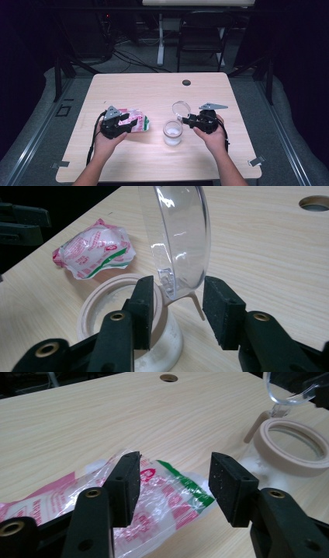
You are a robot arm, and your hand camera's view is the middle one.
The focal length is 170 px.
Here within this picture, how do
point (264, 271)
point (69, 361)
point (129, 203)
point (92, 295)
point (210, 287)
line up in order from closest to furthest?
point (69, 361) → point (210, 287) → point (92, 295) → point (264, 271) → point (129, 203)

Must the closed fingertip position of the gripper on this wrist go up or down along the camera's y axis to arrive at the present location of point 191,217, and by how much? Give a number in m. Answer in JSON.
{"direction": "up", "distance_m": 0.032}

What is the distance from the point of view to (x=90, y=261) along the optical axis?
0.285 m

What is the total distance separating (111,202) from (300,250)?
49.2cm

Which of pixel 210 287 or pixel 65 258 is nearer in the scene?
pixel 210 287

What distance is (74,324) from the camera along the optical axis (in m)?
0.264

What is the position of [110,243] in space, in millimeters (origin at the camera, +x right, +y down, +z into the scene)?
(-96, -64, 301)

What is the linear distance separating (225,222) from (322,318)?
21.0cm

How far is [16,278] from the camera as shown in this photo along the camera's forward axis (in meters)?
0.396

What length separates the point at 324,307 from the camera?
185 mm

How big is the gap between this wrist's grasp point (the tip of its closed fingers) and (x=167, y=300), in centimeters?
3.1

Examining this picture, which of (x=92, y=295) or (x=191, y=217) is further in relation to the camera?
(x=92, y=295)

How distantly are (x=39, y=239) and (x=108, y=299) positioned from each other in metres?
0.119

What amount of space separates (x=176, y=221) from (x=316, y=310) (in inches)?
8.18

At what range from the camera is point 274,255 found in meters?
0.244

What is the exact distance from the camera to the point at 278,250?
0.248 m

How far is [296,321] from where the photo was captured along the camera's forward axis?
0.184m

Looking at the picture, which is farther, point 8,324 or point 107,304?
point 8,324

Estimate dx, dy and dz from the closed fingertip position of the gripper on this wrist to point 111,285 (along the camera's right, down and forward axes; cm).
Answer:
(-6.0, 0.0, 5.3)

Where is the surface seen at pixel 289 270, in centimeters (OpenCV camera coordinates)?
(16.6, -1.1, 22.3)

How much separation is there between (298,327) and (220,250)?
14.8 centimetres

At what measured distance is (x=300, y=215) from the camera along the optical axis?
0.911 feet

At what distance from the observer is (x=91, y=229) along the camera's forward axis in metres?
0.332

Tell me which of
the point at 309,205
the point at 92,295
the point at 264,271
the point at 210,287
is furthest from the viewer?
the point at 309,205

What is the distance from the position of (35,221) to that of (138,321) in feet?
0.800

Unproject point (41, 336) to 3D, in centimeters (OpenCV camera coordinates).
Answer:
(-19.7, 9.2, 26.8)

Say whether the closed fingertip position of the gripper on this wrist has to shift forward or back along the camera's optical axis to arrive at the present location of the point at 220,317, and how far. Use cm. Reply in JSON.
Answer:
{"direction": "back", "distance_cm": 3.4}
